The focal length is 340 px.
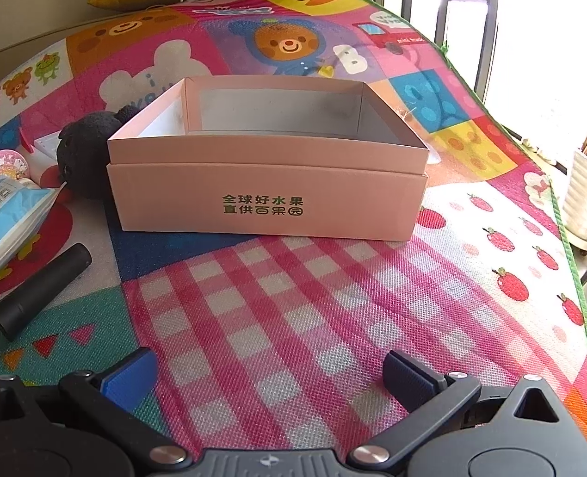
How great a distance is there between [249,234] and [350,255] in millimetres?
67

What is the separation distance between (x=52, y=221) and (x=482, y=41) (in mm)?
2841

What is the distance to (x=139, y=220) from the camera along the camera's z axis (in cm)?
21.2

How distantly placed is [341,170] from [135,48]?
14.96 inches

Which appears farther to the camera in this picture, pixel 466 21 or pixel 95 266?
pixel 466 21

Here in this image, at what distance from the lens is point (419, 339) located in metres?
0.16

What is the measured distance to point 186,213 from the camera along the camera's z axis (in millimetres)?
210

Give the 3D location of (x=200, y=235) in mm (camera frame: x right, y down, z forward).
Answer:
(-60, -3, 221)

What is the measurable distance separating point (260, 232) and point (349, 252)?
58 mm

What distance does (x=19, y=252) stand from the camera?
0.654 ft

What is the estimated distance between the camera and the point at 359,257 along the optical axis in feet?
0.69

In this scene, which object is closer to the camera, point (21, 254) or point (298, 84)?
point (21, 254)

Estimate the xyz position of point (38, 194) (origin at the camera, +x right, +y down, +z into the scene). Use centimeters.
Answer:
(-17.5, -3.5, 19.0)

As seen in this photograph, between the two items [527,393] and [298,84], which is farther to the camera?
[298,84]

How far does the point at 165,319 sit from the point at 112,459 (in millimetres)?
122

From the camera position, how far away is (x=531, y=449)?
4.7cm

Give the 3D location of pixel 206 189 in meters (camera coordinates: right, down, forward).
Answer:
(-0.051, -0.030, 0.200)

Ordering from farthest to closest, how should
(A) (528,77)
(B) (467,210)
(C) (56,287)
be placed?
(A) (528,77) > (B) (467,210) > (C) (56,287)

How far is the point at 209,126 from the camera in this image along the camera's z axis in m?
0.37

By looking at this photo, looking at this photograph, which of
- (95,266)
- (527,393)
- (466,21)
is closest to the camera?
(527,393)

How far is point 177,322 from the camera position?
163 millimetres

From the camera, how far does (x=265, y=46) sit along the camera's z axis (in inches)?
16.00

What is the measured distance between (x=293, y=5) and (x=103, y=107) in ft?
1.33
